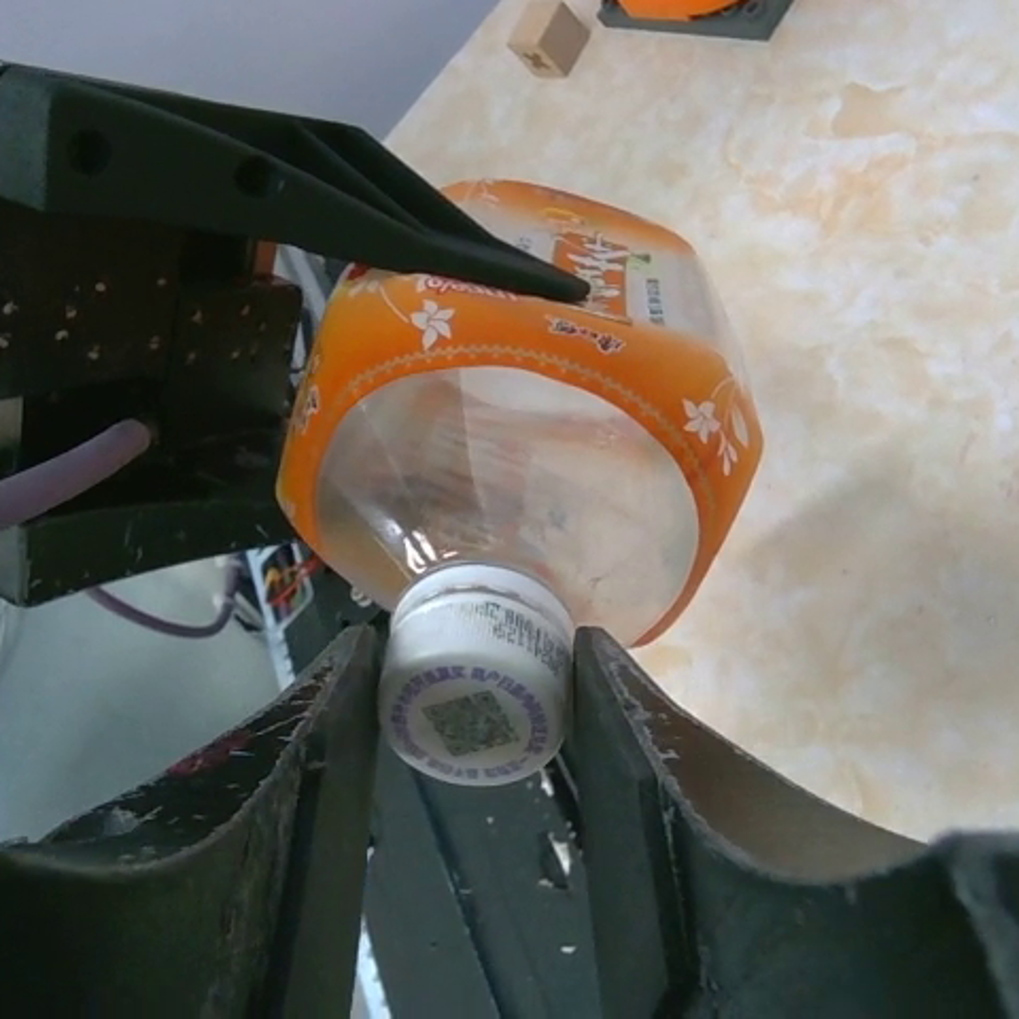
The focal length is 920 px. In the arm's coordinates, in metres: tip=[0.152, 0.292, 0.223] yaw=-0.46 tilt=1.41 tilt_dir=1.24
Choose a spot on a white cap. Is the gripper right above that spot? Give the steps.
White cap: pixel (474, 688)
Spot straight below the gripper: (479, 642)
Error right in the image: about 0.007 m
Error up in the image: about -0.011 m
Image right, in the arm's axes = (cos(yaw), sin(yaw)) = (cos(-0.46), sin(-0.46)) = (0.896, -0.444)
Image up, in the arm's axes = (-sin(yaw), cos(yaw)) = (0.444, 0.896)
Move = error right * image right + error up * image up = 0.007 * (0.896, -0.444) + (-0.011) * (0.444, 0.896) = (0.001, -0.013) m
Goal = tip + move = (0.152, 0.292) + (0.001, -0.013) = (0.153, 0.279) m
Length of the move = sqrt(0.001^2 + (-0.013)^2) = 0.013 m
Lined up (within 0.02 m)? 0.013 < 0.02, so yes
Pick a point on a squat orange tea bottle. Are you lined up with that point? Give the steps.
Squat orange tea bottle: pixel (525, 444)
Spot straight below the gripper: (479, 642)
Error right in the image: about 0.005 m
Error up in the image: about 0.039 m
Image right, in the arm's axes = (cos(yaw), sin(yaw)) = (cos(-0.46), sin(-0.46)) = (0.896, -0.444)
Image up, in the arm's axes = (-sin(yaw), cos(yaw)) = (0.444, 0.896)
Move = error right * image right + error up * image up = 0.005 * (0.896, -0.444) + 0.039 * (0.444, 0.896) = (0.022, 0.033) m
Goal = tip + move = (0.152, 0.292) + (0.022, 0.033) = (0.174, 0.325) m
Length of the move = sqrt(0.022^2 + 0.033^2) = 0.040 m
Lined up (within 0.02 m)? 0.040 >= 0.02, so no
